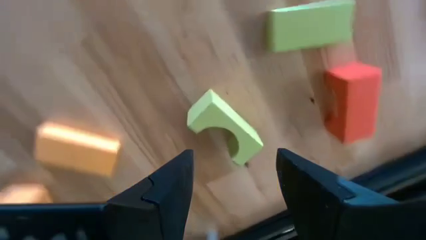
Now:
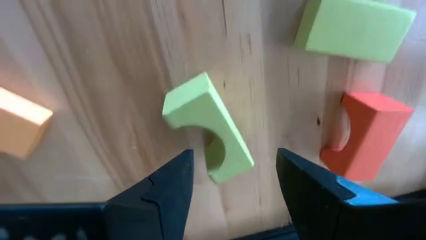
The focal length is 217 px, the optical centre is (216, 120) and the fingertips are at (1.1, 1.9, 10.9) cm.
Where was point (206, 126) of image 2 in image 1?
[219, 126]
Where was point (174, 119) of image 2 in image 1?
[196, 127]
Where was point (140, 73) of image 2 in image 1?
[166, 101]
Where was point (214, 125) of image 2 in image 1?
[224, 124]
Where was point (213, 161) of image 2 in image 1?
[233, 149]
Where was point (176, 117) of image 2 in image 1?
[196, 125]
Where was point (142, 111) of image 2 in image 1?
[174, 126]
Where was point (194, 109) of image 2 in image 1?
[206, 116]
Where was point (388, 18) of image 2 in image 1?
[332, 11]
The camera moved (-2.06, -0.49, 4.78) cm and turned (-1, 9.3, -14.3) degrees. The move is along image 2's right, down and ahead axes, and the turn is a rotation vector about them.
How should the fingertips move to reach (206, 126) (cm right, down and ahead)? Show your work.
In image 1: (219, 126)
Lens distortion: small
Corrected for the turn = (219, 126) rotated by (1, -9.3, 14.3) degrees = (183, 118)
Parallax in x = 183 - 206 = -23 px
Pixels from centre = 183 - 216 = -33 px
Depth = (focal length · move right - pixels from centre · move ahead) / parallax = (217 · (-2.06) - (-33) · 4.78) / (-23) = (-447.02 - (-157.74)) / (-23) = -289.28 / (-23) = 12.6 cm
Right of the camera = (x - centre x) · depth / focal length = (206 - 216) · 12.6 / 217 = -0.6 cm
Down from the camera = (y - centre y) · depth / focal length = (126 - 120) · 12.6 / 217 = 0.3 cm
From the fingertips = (right, down, depth) - fingertips = (-0.6, 0.3, 12.6) - (1.1, 1.9, 10.9) = (-1.7, -1.6, 1.7) cm
Between the fingers? no
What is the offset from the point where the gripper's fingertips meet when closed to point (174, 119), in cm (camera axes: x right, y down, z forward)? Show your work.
In image 1: (196, 127)
Lens distortion: small, but the point shifts too little to triangulate reliably
Depth ≈ 11.4 cm
Right of the camera = (x - centre x) · depth / focal length = (174 - 216) · 11.4 / 217 = -2.2 cm
Down from the camera = (y - centre y) · depth / focal length = (119 - 120) · 11.4 / 217 = -0.1 cm
From the fingertips = (right, down, depth) - fingertips = (-2.2, -0.1, 11.4) - (1.1, 1.9, 10.9) = (-3.3, -2.0, 0.5) cm
Between the fingers? maybe
